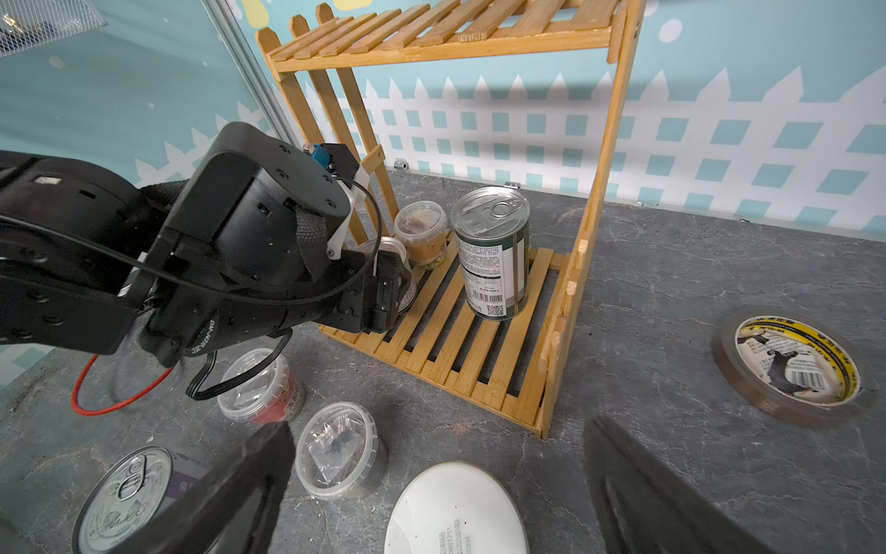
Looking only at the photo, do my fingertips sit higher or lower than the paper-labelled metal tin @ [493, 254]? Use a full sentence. The fingertips are lower in the photo.
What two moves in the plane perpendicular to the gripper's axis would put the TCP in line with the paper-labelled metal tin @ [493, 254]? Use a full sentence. To center the paper-labelled metal tin @ [493, 254] on the tool axis, the gripper moves 0.053 m right and 0.033 m down.
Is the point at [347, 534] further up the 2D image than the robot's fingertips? No.
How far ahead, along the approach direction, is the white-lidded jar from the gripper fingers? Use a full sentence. Counting only the direction the gripper points, the white-lidded jar is ahead of the jaw tips by 0.048 m.
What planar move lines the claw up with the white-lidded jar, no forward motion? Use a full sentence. In the plane at right angles to the fingers, the tool must move to align with the white-lidded jar by 0.011 m right and 0.122 m down.
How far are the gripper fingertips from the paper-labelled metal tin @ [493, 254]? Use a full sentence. The gap between the jaw tips and the paper-labelled metal tin is about 0.218 m.
